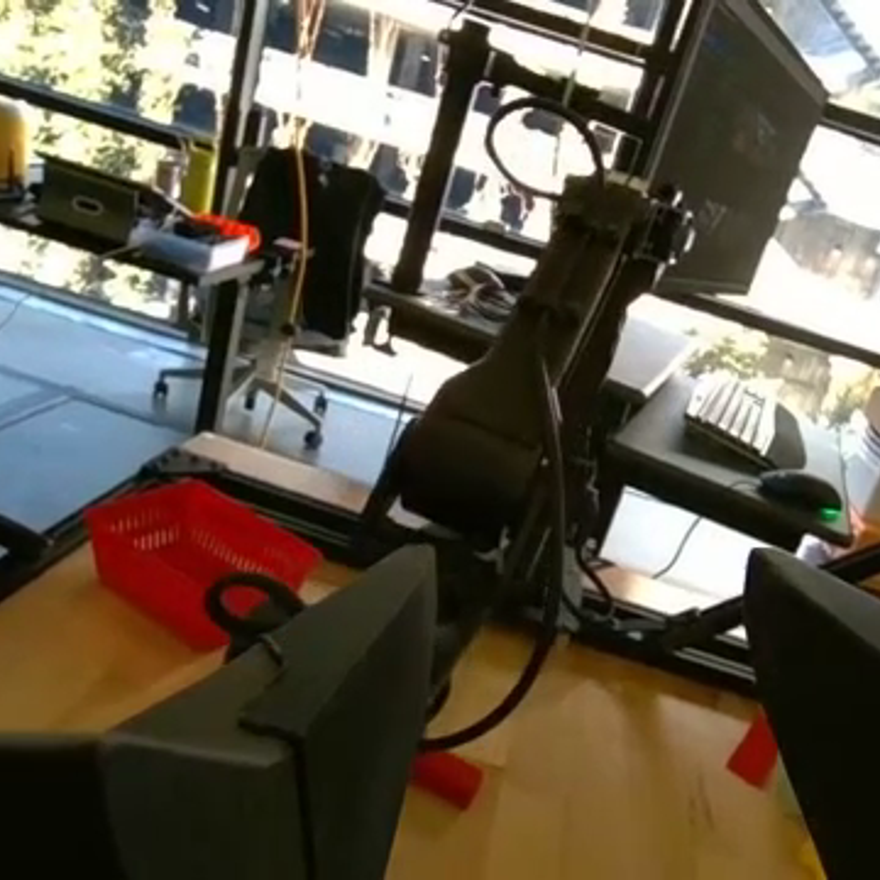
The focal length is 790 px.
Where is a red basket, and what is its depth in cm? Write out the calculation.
Position in the image: (174, 536)
Endpoints: (149, 613), (230, 499)
Apparent size = sqrt((230 - 149)**2 + (613 - 499)**2) = 140 px
Real size ~ 12.1 cm
Depth = focal length * real size / apparent size = 790 * 12.1 / 140 = 68.3 cm
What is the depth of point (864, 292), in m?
3.406
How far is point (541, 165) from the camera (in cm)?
321.2
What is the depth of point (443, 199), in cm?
116.9
